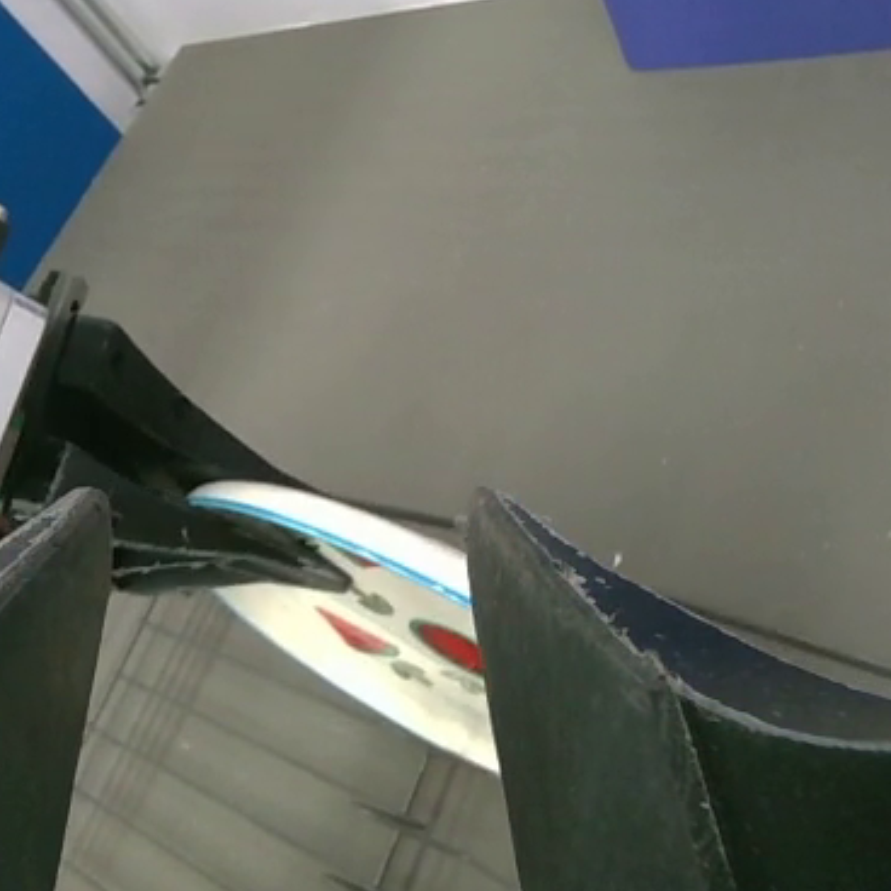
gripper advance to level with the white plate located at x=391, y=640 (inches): 2.4
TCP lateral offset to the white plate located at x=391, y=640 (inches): 1.2 to the right
